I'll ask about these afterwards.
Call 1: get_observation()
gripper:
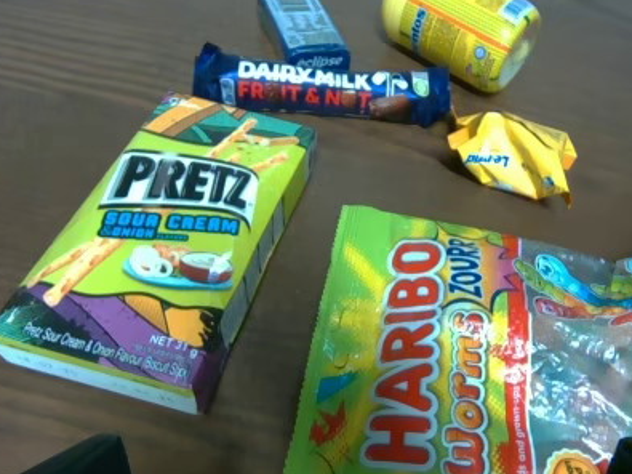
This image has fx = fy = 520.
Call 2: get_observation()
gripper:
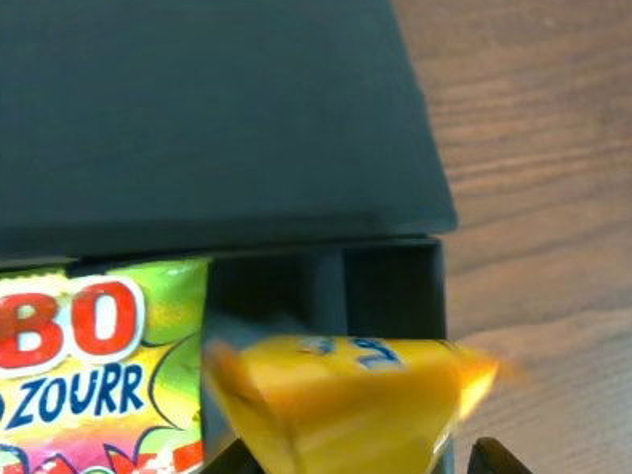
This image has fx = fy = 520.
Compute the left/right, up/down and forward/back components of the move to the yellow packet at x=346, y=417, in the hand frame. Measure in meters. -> 0.002 m left, 0.018 m up and 0.008 m back, gripper frame.
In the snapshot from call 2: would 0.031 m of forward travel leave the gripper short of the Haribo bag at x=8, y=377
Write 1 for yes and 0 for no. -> 1
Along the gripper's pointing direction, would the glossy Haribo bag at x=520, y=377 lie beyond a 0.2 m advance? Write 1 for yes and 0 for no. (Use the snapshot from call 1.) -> 0
